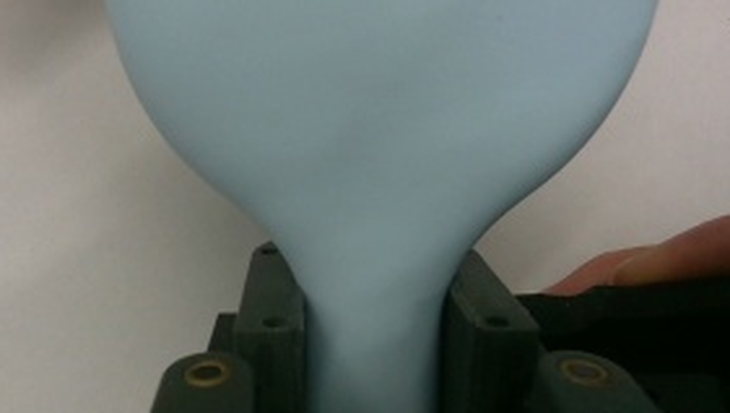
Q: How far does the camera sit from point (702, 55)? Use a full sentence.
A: Seen from the camera, point (702, 55) lies at a depth of 21 centimetres.
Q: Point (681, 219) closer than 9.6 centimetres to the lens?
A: No.
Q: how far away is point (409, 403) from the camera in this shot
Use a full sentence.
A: Seen from the camera, point (409, 403) lies at a depth of 8 centimetres.
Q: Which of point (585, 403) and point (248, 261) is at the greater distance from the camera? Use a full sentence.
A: Ranking point (585, 403) and point (248, 261) by depth, the farther comes out as point (248, 261).
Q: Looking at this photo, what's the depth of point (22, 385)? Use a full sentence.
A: Measured from the camera, point (22, 385) is 13 centimetres away.
